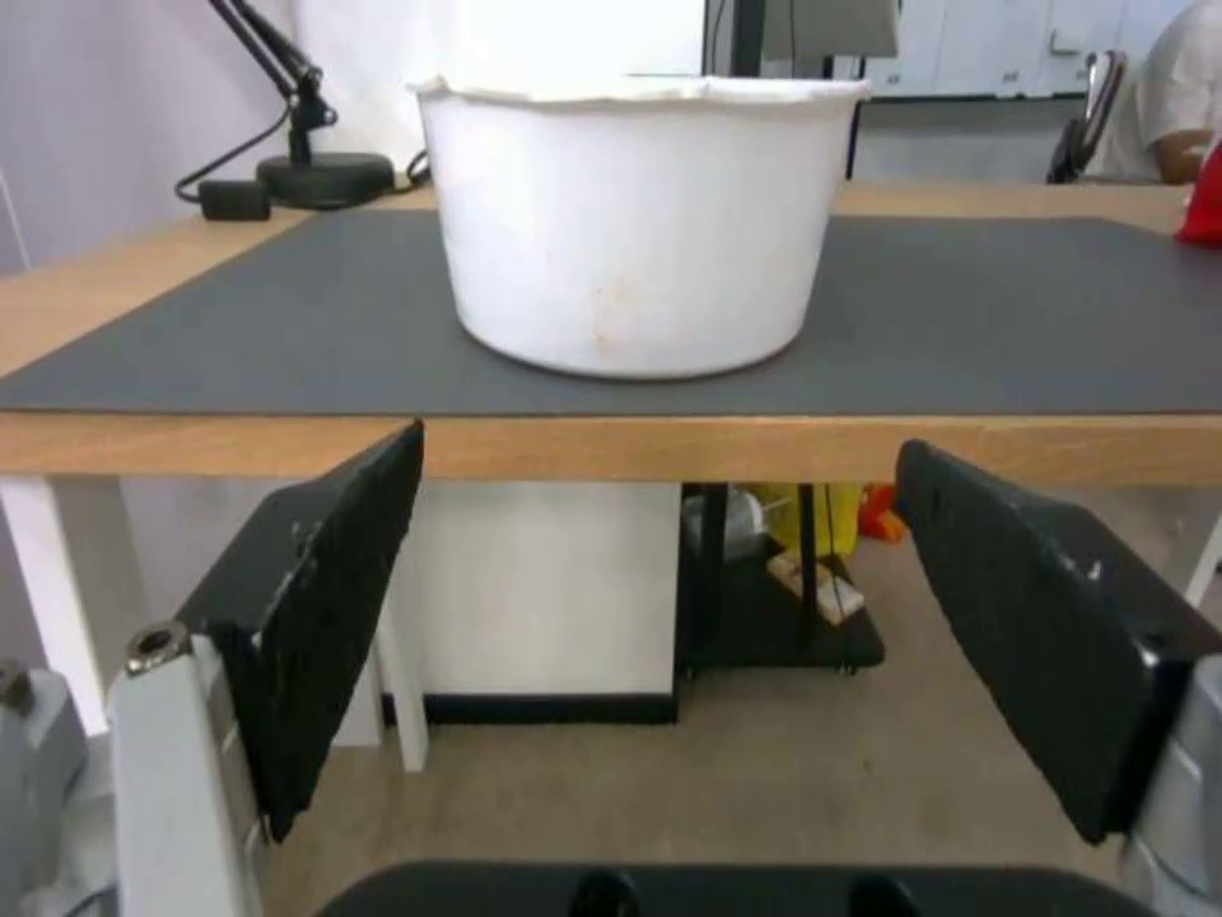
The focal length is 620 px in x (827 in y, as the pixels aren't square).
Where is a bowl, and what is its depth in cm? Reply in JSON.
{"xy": [637, 231], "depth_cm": 25.7}
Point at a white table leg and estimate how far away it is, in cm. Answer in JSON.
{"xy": [38, 575], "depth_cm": 35.3}
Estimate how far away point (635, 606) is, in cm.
113.5
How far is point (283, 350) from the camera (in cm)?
32.0
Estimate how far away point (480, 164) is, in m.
0.260
